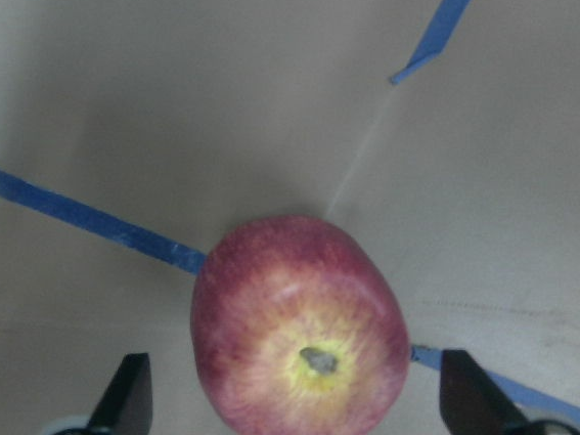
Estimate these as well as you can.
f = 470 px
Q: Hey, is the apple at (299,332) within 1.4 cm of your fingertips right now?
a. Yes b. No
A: b. No
